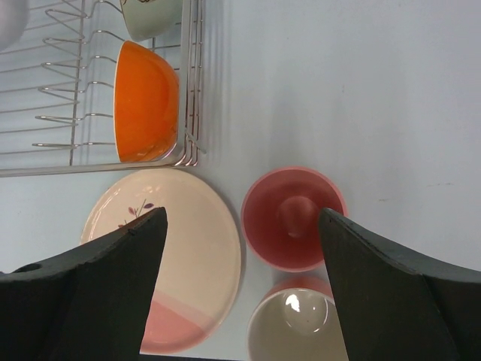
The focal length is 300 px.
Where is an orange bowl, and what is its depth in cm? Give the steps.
Pixel: (146, 92)
Edge pixels: (144, 160), (148, 50)
Span in pixels = √((148 − 144)² + (160 − 50)²) = 110 px
True span ≈ 9.4 cm
Distance from the camera = focal length × true span ÷ span in pixels = 300 × 9.4 ÷ 110 = 25.6 cm
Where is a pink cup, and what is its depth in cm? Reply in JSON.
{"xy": [282, 204], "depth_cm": 31.7}
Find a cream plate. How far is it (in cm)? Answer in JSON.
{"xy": [192, 300], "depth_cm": 32.9}
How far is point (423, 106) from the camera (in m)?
0.298
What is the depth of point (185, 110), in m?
0.255
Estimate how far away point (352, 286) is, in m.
0.104
